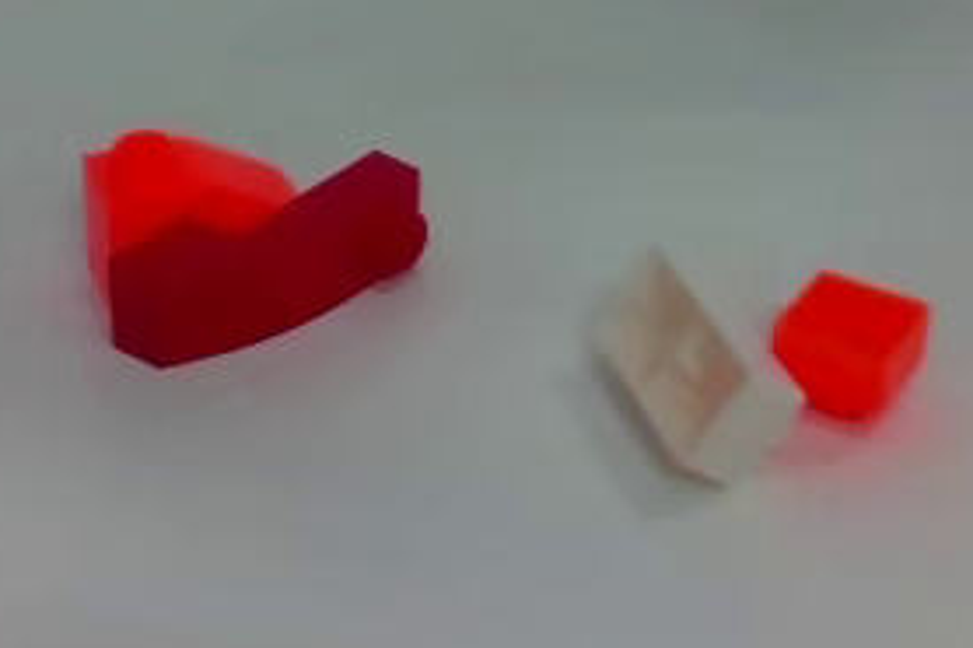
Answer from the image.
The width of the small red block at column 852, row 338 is 1.9 cm.
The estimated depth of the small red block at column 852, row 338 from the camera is 27.9 cm.
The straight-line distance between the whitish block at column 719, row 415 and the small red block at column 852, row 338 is 2.4 cm.
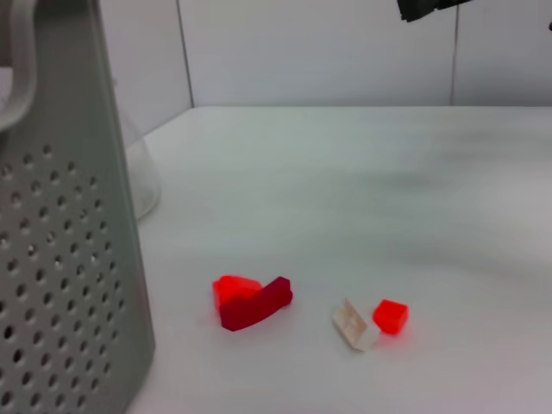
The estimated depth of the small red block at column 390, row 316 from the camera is 29.9 cm.
